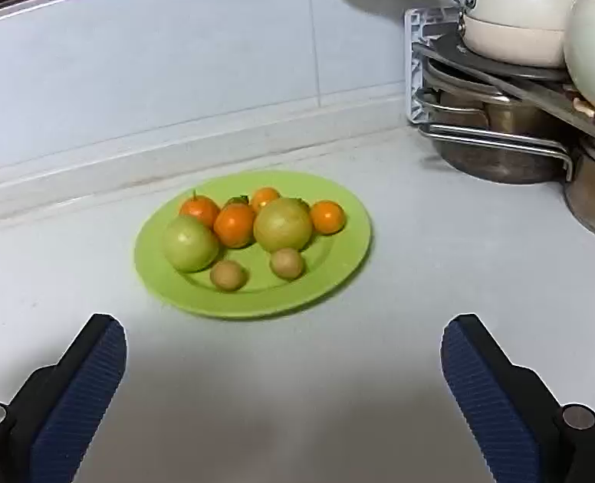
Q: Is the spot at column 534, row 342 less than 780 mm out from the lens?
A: yes
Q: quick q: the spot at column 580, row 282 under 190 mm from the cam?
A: no
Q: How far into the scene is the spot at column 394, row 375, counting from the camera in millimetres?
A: 315
